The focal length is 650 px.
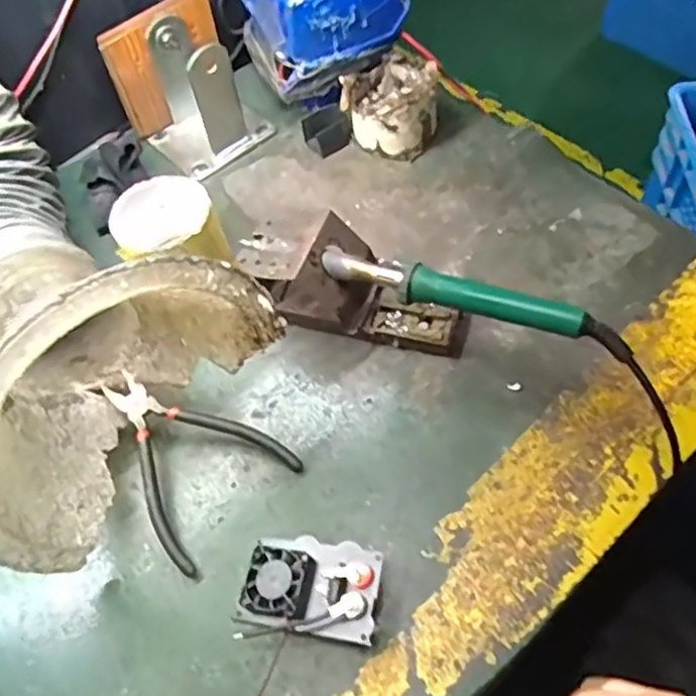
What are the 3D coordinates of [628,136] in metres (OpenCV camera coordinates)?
(0.726, -0.546, 1.684)

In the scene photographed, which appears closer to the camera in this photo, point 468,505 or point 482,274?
point 468,505

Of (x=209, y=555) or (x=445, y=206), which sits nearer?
(x=209, y=555)

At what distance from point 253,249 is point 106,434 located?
17.7cm

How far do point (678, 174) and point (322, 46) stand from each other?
19.47 inches

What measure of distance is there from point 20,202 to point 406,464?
35.7 cm

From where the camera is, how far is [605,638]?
21.14 inches

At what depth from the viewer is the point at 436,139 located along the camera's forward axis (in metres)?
0.651

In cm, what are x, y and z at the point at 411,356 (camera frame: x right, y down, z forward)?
(5.0, 0.7, 51.4)

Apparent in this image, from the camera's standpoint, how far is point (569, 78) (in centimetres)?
185.5

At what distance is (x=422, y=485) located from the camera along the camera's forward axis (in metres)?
0.461

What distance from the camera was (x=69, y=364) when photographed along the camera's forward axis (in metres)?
0.510

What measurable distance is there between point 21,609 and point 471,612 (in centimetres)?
29.7

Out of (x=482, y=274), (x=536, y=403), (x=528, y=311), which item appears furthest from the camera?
(x=482, y=274)

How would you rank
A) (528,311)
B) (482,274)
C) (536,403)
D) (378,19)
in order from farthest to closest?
(378,19) → (482,274) → (536,403) → (528,311)

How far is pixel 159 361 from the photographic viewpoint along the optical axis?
486 mm

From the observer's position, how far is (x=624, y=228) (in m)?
0.569

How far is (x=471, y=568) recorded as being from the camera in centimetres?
42.7

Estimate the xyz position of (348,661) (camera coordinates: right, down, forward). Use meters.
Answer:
(0.000, 0.194, 0.404)

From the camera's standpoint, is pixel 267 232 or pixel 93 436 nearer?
pixel 93 436

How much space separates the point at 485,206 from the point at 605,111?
1.338m

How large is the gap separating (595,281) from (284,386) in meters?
0.272

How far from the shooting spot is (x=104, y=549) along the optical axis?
1.487 ft
